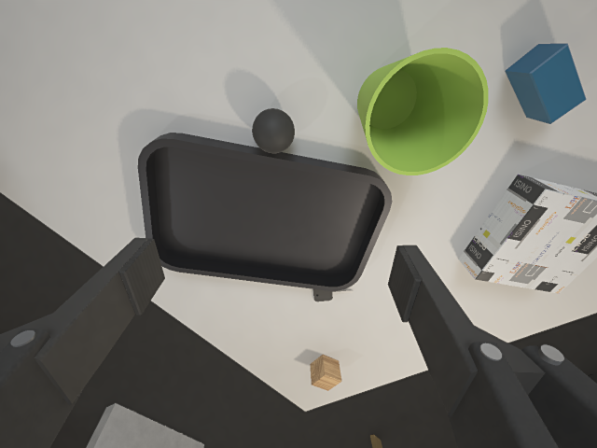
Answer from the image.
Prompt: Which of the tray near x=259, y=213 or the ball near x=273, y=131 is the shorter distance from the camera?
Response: the ball

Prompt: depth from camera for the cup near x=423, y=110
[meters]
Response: around 0.250 m

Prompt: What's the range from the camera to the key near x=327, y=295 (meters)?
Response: around 0.399 m

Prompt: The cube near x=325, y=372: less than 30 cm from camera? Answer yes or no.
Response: no

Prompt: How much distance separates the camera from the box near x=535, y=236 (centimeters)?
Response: around 30.4 cm

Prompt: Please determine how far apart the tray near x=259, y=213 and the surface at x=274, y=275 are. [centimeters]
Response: around 9.0 cm

